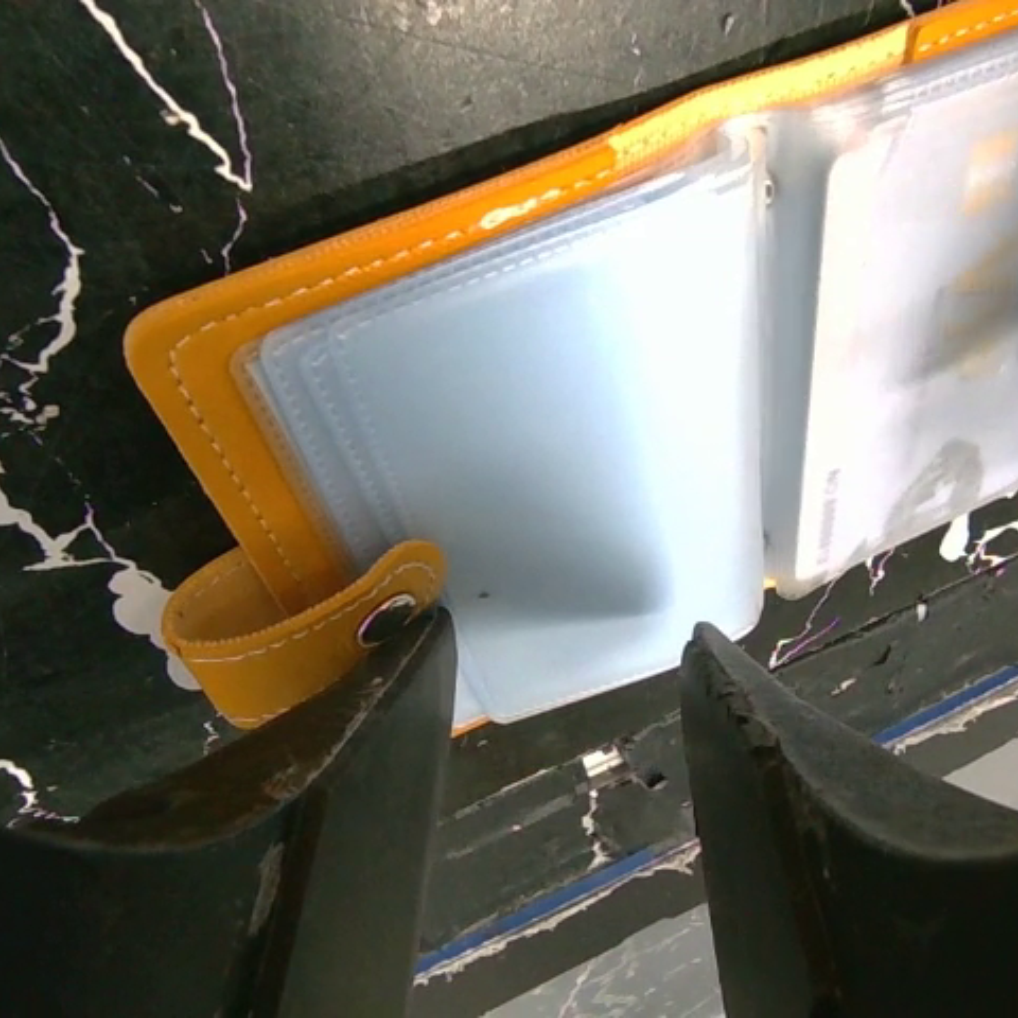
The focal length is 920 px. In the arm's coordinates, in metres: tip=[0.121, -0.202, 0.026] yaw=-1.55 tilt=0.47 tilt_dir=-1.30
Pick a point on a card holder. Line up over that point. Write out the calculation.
Card holder: pixel (650, 376)
Spot straight below the gripper: (551, 612)
Offset right in the picture ≈ 0.015 m
Offset up in the picture ≈ 0.043 m
Picture right, in the arm's axes = (cos(yaw), sin(yaw)) = (cos(-1.55), sin(-1.55)) = (0.021, -1.000)
Picture up, in the arm's axes = (-sin(yaw), cos(yaw)) = (1.000, 0.021)
Move = offset right × picture right + offset up × picture up = 0.015 × (0.021, -1.000) + 0.043 × (1.000, 0.021) = (0.043, -0.014) m
Goal = tip + move = (0.121, -0.202) + (0.043, -0.014) = (0.164, -0.216) m
Length of the move = √(0.043² + (-0.014)²) = 0.045 m
Already lined up (within 0.02 m)? 0.045 ≥ 0.02, so no
